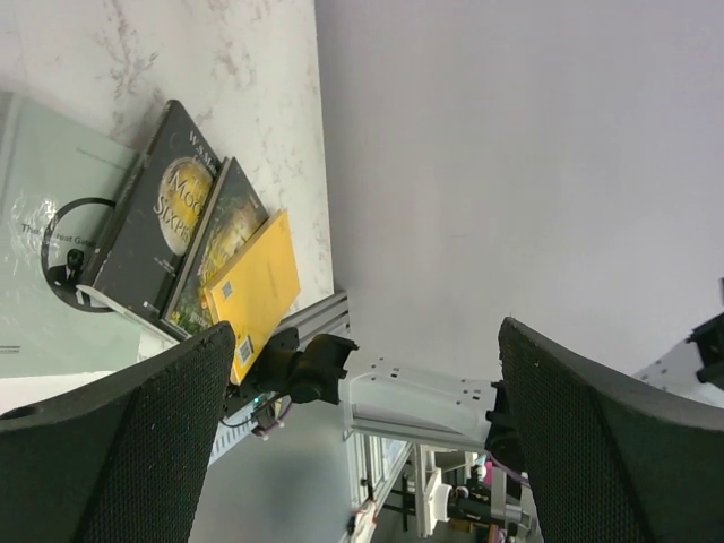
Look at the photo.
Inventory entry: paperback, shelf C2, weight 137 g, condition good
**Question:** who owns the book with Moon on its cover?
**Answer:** The photo can't tell us who owns it.

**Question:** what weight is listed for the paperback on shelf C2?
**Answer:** 137 g

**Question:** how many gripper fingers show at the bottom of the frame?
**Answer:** two

**Question:** camera to the surface at (207, 36) distance pls
In mm, please. Number only.
**Answer:** 548

**Question:** Estimate the distance from the camera to the surface at (104, 37). In mm, please. Number only.
**Answer:** 423

**Question:** From the camera's point of view, is the black-and-gold books at pixel (158, 220) or the surface at (669, 40) farther away?
**Answer:** surface at (669, 40)

**Question:** camera to the yellow book at pixel (255, 283) distance pls
In mm, please. Number only.
**Answer:** 585

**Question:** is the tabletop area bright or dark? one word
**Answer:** Bright

